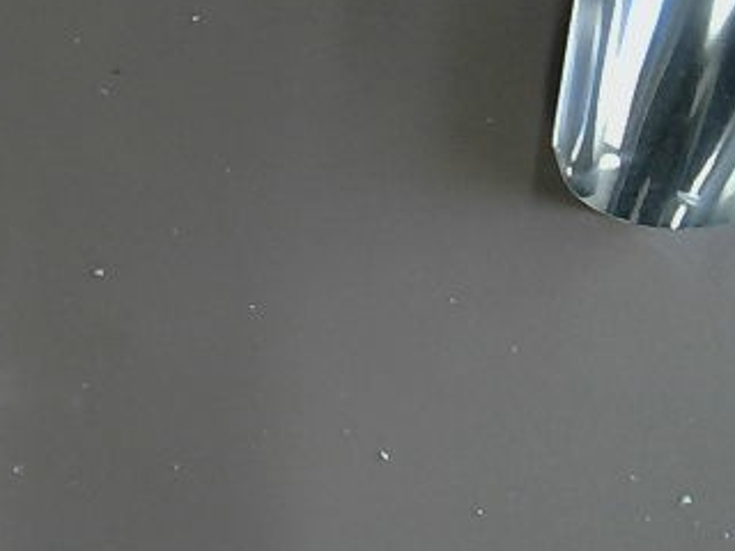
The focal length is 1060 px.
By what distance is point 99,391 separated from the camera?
1.209 feet

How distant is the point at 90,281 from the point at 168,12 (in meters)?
0.10

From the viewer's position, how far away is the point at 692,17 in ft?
1.15

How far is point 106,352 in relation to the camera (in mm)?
368

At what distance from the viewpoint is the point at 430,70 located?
37.0 cm

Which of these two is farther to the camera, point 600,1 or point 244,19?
point 244,19

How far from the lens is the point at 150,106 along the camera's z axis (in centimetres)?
36.7

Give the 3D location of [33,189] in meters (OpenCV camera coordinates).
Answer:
(-0.118, -0.030, 0.366)

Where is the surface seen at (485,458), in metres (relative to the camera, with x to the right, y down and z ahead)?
(0.040, 0.062, 0.374)

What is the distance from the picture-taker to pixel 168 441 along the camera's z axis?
14.56 inches

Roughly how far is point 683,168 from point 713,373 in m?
0.07

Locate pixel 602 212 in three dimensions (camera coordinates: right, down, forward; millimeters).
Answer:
(79, -22, 366)

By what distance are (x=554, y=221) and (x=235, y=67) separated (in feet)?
0.40

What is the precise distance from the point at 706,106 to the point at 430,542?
0.564 feet

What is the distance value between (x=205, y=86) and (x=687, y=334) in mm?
187

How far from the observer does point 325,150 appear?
1.213 feet

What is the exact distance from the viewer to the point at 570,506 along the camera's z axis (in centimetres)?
37.6

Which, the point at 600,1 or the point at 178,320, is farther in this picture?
the point at 178,320

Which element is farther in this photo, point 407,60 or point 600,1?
point 407,60

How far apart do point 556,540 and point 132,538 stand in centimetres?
14.6

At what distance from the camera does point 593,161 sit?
35.8cm
